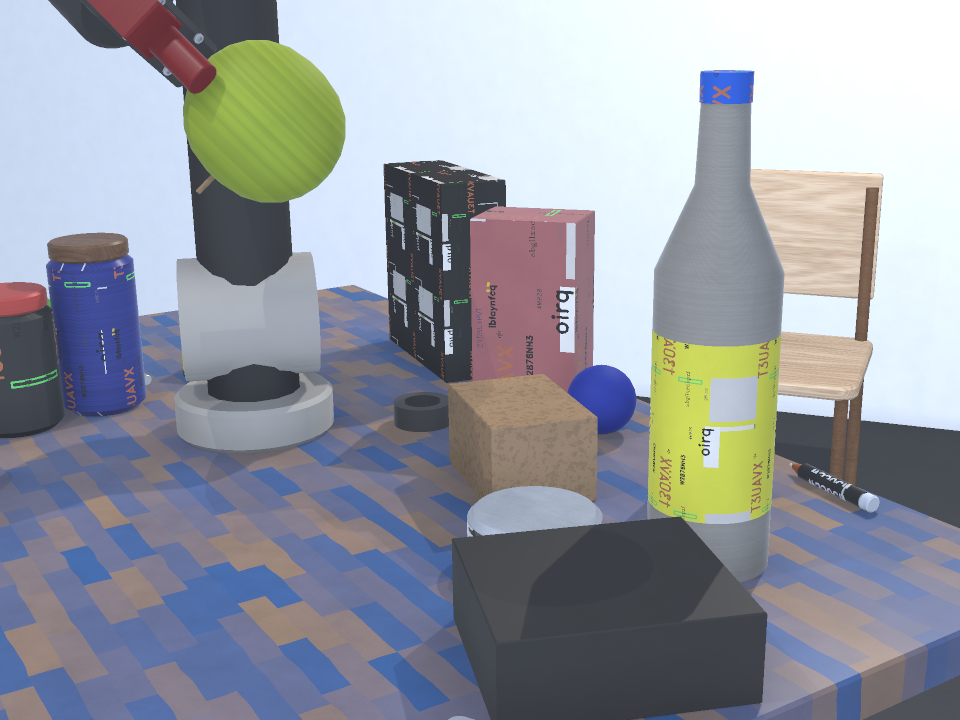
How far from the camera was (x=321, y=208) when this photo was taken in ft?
13.777

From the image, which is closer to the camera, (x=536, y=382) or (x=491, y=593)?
(x=491, y=593)

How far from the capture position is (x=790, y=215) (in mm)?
2835

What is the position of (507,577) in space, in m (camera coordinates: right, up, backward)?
(0.014, -0.114, -0.632)

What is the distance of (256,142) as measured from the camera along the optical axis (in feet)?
1.654

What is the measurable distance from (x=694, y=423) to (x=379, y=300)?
31.17 inches

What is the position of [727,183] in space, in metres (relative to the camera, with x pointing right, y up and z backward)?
(0.140, 0.100, -0.684)

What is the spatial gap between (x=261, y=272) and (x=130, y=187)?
3754 millimetres

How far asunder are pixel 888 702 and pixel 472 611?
23.2cm

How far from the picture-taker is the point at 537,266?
100.2 cm

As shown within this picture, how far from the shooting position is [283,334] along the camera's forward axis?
951mm

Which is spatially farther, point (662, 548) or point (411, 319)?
point (411, 319)

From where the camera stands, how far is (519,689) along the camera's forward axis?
22.70 inches

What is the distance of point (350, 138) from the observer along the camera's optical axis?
13.399 ft

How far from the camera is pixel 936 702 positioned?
2.199 m

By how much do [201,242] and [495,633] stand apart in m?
0.492

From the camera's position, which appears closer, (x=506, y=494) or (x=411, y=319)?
(x=506, y=494)

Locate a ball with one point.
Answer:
(605, 396)
